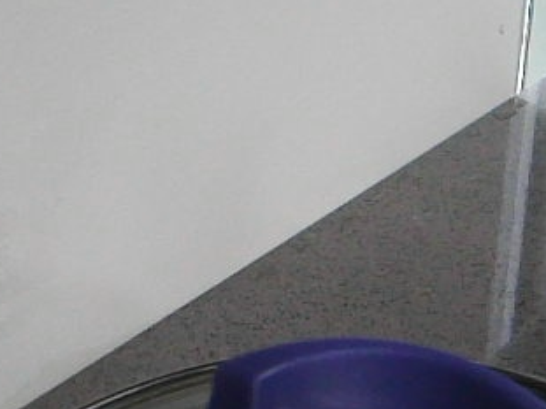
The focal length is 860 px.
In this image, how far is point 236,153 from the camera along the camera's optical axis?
484 millimetres

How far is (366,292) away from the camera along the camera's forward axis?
1.594 ft

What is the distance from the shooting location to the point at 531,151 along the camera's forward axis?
0.640m

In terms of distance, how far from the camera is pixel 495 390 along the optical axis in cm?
10.2

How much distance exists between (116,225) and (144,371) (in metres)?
0.073

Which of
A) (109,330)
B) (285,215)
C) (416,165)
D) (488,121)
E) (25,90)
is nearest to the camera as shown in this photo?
(25,90)

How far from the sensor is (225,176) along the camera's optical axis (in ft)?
1.582

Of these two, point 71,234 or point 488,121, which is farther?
point 488,121

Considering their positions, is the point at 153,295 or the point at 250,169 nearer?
the point at 153,295

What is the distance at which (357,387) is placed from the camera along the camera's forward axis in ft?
0.354

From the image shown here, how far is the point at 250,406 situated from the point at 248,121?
38.9 cm

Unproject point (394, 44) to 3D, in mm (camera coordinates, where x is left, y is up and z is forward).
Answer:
(-81, 107, 583)

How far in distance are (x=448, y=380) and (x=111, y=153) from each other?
1.083 feet

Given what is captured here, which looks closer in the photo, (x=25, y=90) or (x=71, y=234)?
(x=25, y=90)

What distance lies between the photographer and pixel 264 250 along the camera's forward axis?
0.524 meters

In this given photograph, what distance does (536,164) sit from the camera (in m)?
0.623

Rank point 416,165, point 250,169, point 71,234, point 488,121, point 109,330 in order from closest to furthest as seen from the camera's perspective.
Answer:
point 71,234
point 109,330
point 250,169
point 416,165
point 488,121

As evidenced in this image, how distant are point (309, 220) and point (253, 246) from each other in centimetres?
5.3

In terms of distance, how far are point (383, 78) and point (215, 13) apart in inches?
6.62

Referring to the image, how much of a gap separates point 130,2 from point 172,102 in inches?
2.12

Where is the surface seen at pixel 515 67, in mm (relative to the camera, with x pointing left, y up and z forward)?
(-210, 118, 744)

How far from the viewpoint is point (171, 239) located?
0.460 meters

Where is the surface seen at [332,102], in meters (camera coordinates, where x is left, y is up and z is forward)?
(-0.038, 0.064, 0.544)
